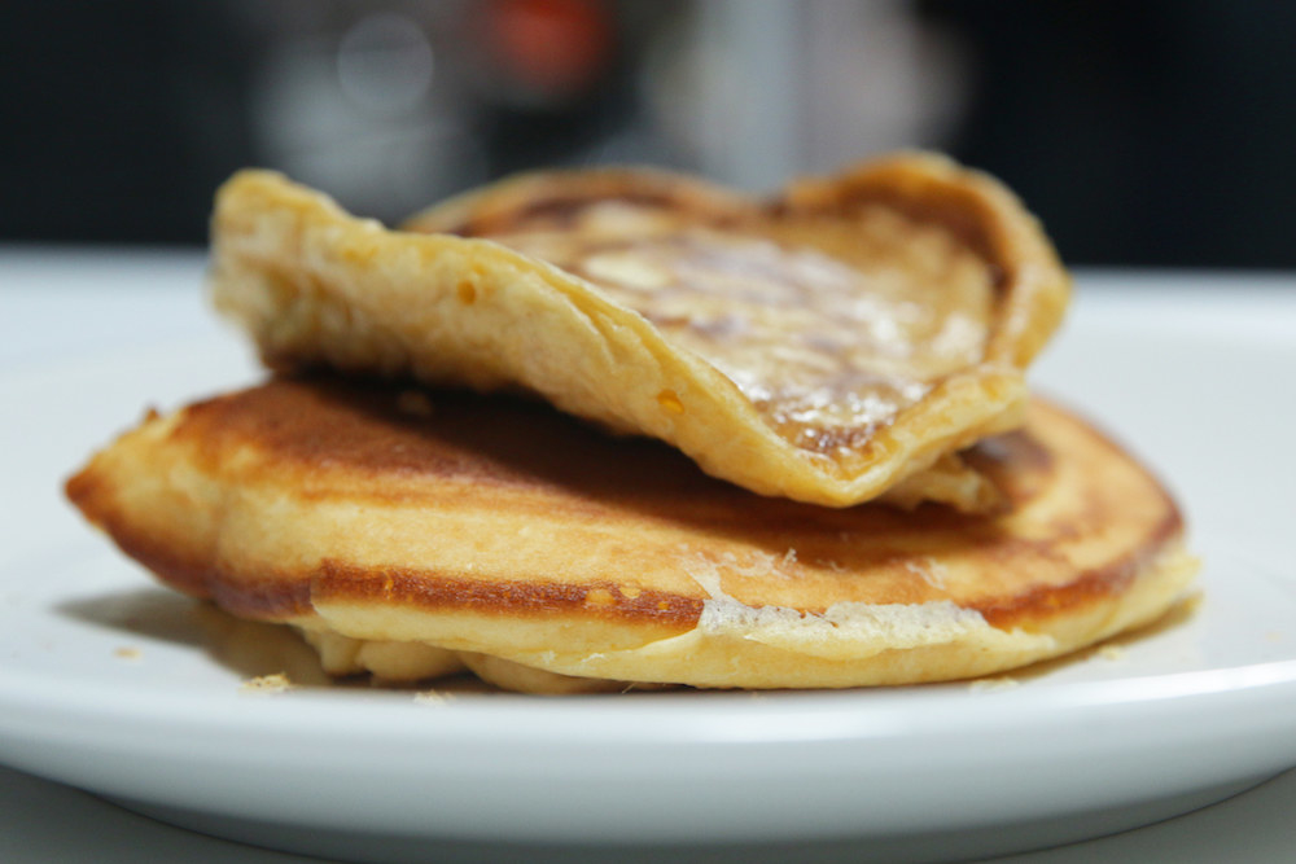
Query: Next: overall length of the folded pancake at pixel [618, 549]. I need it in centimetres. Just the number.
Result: 11
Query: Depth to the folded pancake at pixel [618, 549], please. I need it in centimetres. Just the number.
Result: 19
